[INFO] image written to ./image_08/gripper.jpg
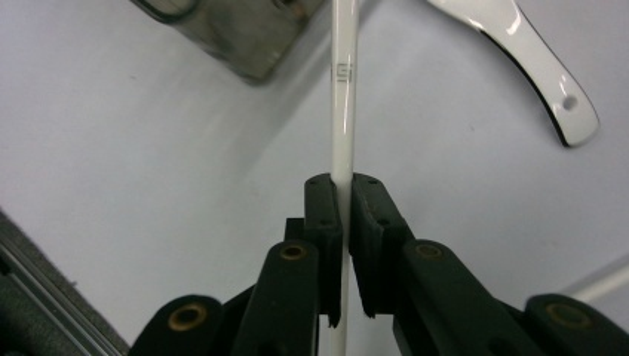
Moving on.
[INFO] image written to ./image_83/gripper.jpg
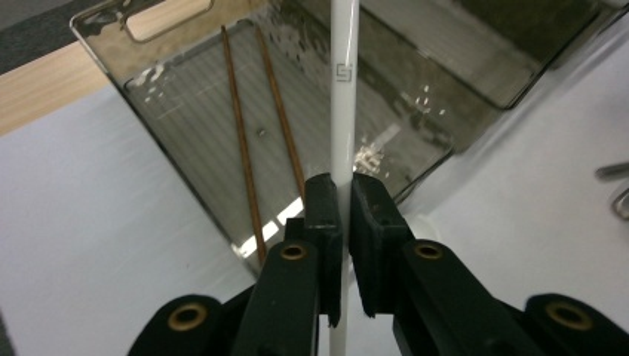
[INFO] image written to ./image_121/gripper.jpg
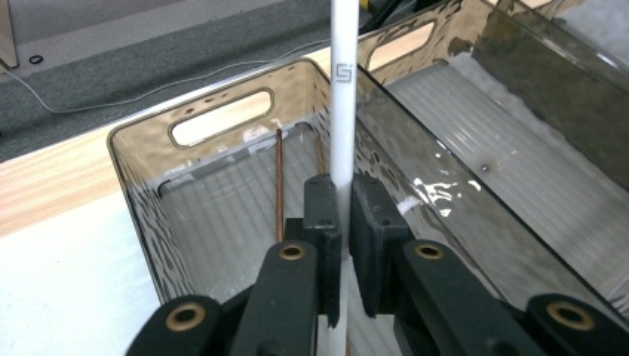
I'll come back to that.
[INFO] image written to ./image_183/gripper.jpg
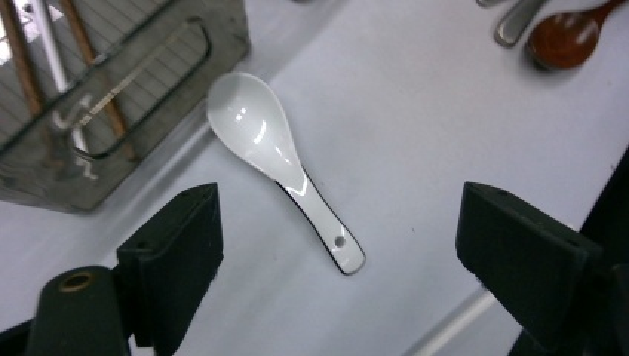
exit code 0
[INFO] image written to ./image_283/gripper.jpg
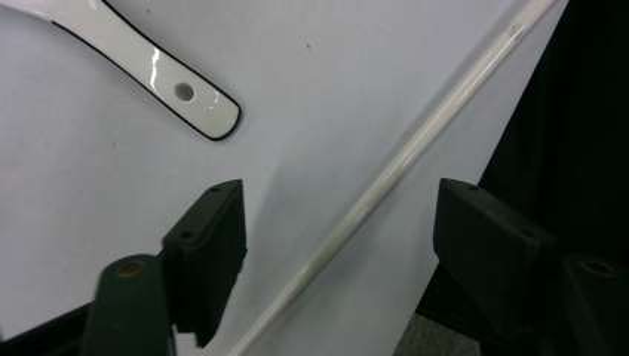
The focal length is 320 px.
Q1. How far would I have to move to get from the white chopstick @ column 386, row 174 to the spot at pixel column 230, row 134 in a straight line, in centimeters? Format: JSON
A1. {"answer_cm": 6.3}

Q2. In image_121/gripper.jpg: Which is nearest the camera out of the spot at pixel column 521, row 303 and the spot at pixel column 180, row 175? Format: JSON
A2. {"answer": "spot at pixel column 521, row 303"}

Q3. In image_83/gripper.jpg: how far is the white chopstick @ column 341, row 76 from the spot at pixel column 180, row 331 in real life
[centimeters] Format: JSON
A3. {"answer_cm": 6.5}

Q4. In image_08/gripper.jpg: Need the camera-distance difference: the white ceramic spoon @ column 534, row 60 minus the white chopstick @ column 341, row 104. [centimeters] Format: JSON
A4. {"answer_cm": 6.3}

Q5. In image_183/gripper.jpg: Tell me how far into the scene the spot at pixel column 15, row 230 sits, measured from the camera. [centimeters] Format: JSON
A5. {"answer_cm": 18.1}

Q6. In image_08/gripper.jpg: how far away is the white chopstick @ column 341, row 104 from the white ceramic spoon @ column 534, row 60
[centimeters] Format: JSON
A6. {"answer_cm": 11.8}

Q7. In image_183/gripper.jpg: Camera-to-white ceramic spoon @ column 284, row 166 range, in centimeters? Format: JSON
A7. {"answer_cm": 19.4}

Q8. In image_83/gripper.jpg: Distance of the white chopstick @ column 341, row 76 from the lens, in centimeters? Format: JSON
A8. {"answer_cm": 8.1}

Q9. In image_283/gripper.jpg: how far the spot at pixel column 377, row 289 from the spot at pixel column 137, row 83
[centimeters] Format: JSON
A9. {"answer_cm": 12.6}

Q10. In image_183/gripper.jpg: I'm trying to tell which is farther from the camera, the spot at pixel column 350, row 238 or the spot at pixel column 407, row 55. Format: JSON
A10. {"answer": "spot at pixel column 407, row 55"}

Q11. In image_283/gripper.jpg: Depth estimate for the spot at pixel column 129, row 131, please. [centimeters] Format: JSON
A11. {"answer_cm": 12.6}

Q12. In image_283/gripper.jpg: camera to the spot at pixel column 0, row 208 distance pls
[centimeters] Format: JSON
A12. {"answer_cm": 12.7}

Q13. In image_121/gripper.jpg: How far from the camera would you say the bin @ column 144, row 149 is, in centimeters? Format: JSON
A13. {"answer_cm": 23.6}

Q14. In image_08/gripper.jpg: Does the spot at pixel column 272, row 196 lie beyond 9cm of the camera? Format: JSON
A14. {"answer": true}

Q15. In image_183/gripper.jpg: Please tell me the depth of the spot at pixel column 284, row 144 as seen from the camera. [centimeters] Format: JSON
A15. {"answer_cm": 19.7}

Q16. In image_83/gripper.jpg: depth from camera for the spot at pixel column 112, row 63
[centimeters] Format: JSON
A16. {"answer_cm": 28.8}

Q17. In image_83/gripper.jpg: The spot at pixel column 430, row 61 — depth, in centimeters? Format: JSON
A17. {"answer_cm": 24.1}

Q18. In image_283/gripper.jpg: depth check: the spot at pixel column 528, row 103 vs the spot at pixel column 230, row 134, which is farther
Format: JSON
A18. {"answer": "spot at pixel column 528, row 103"}

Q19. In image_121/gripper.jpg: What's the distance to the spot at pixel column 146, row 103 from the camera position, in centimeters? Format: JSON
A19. {"answer_cm": 116.2}

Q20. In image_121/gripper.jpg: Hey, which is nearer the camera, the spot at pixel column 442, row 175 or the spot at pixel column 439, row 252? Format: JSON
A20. {"answer": "spot at pixel column 439, row 252"}

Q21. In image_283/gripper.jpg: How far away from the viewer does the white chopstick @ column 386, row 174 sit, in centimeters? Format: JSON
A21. {"answer_cm": 12.9}

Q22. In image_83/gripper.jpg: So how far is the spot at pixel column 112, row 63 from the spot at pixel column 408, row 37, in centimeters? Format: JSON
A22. {"answer_cm": 29.7}

